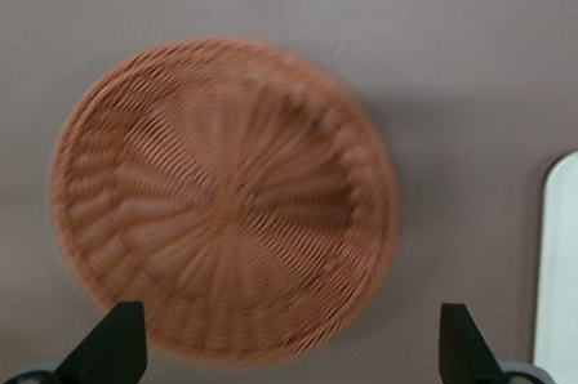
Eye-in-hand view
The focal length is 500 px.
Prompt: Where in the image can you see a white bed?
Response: No white bed visible

Prompt: Point to the basket, then give the depth in centimetres.
Response: column 225, row 201, 46.8 centimetres

